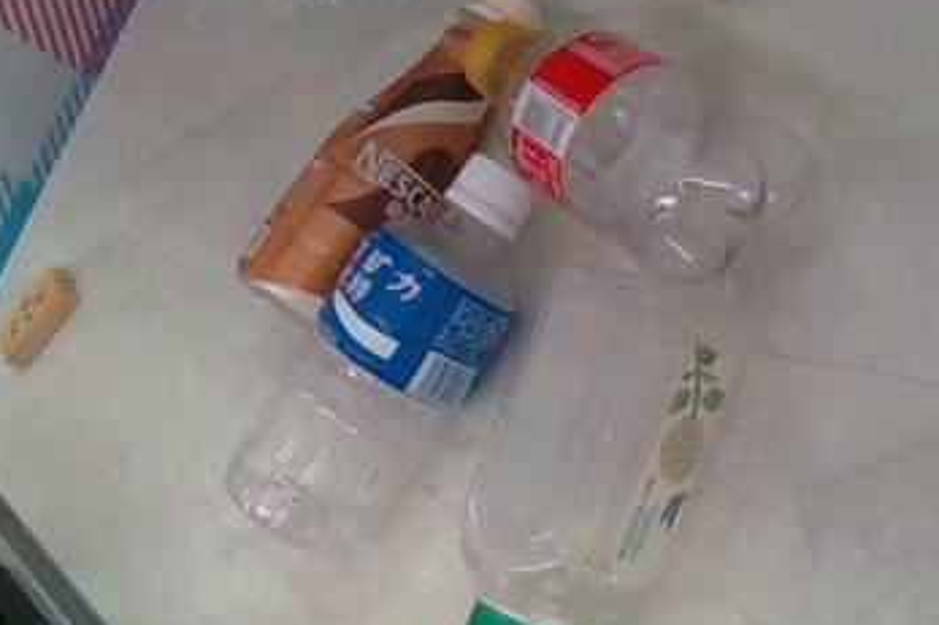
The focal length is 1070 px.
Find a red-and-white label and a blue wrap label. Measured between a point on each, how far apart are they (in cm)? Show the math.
Red-and-white label: at (591, 60), depth: about 35.8 cm
Blue wrap label: at (409, 323), depth: about 38.0 cm
Difference across the image: about 10.7 cm
Depth difference = 38.0 - 35.8 = 2.2 cm
Total distance = sqrt(difference across the image^2 + depth difference^2) = sqrt(10.7^2 + 2.2^2) = 10.9 cm
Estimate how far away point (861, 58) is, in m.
0.363
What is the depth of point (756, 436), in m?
0.349
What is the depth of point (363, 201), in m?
0.422
